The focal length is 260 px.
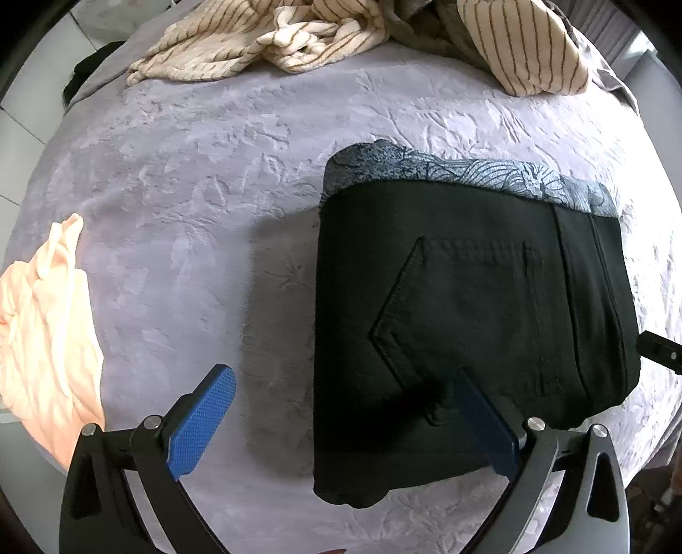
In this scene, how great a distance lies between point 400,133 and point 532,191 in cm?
12.5

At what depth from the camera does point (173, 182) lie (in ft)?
0.664

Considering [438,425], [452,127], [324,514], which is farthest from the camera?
[452,127]

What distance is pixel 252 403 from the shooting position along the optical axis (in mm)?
172

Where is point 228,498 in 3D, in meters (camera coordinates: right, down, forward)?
(-0.097, 0.174, 0.157)

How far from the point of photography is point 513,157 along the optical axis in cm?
19.6

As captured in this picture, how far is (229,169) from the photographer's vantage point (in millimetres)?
203

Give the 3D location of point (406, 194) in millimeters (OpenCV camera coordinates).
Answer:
(33, -51, 135)

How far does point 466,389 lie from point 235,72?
0.391 metres

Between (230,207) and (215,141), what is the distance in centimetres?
8.3

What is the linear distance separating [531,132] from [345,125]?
211 mm

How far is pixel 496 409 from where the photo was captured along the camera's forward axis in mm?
76

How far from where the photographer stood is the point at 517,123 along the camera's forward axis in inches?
8.11

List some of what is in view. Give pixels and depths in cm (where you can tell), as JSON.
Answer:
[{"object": "lilac embossed blanket", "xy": [212, 204], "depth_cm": 20.1}, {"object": "folded black pants", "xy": [473, 315], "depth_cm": 12.4}, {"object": "peach garment", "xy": [46, 336]}]

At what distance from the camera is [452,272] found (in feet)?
0.418

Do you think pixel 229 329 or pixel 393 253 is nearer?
pixel 393 253

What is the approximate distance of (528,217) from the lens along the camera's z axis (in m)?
0.136

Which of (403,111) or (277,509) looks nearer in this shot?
(277,509)
